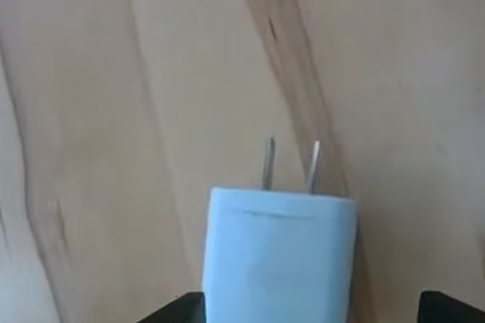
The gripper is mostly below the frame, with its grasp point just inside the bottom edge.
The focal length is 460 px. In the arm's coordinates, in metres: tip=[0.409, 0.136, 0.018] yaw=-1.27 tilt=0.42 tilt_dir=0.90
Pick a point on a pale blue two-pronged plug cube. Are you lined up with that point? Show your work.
Pale blue two-pronged plug cube: pixel (280, 276)
Going straight down, the gripper lands at: (317, 305)
Gap right in the picture ≈ -0.009 m
Gap up in the picture ≈ 0.007 m
Picture right, in the arm's axes = (cos(yaw), sin(yaw)) = (cos(-1.27), sin(-1.27)) = (0.296, -0.955)
Picture up, in the arm's axes = (-sin(yaw), cos(yaw)) = (0.955, 0.296)
Move = gap right × picture right + gap up × picture up = -0.009 × (0.296, -0.955) + 0.007 × (0.955, 0.296) = (0.004, 0.011) m
Target = tip + move = (0.409, 0.136) + (0.004, 0.011) = (0.413, 0.147) m
Distance to move = √(0.004² + 0.011²) = 0.012 m
Lined up (within 0.02 m)? 0.012 < 0.02, so yes
